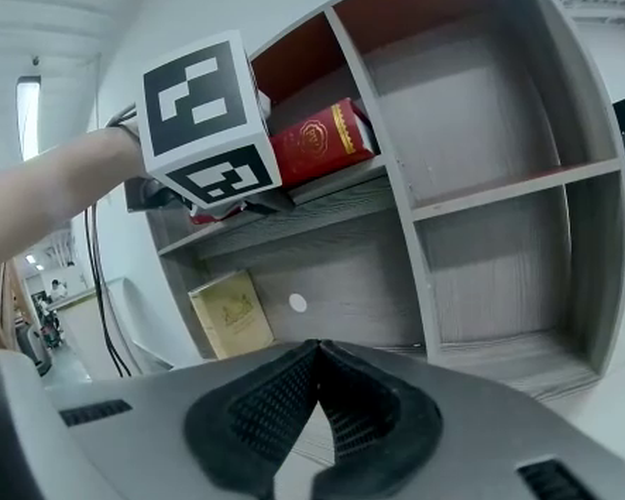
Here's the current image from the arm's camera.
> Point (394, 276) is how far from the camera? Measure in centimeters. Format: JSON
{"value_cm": 36.6}
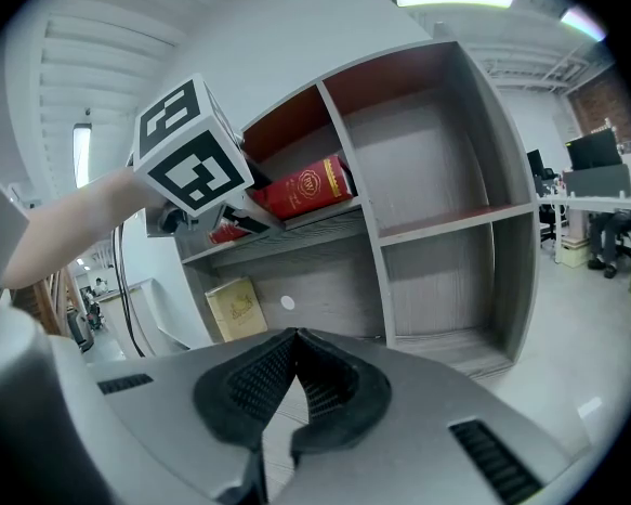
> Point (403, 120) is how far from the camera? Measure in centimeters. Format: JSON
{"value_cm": 25.7}
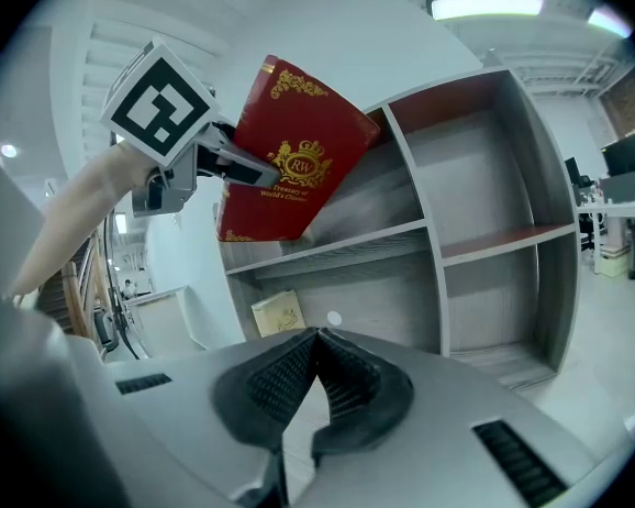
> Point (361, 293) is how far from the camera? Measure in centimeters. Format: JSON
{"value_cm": 43.1}
